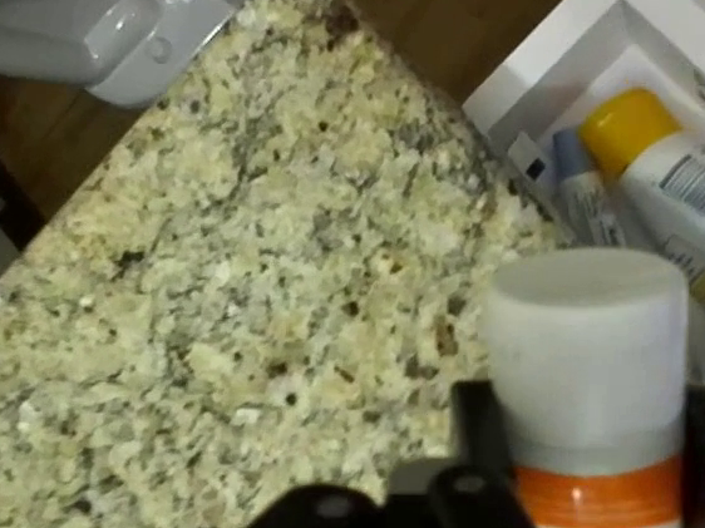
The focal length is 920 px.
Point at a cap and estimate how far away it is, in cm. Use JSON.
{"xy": [631, 119], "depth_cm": 38.2}
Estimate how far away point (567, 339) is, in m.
0.148
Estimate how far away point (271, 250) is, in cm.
32.2
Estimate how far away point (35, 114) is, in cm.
143.1
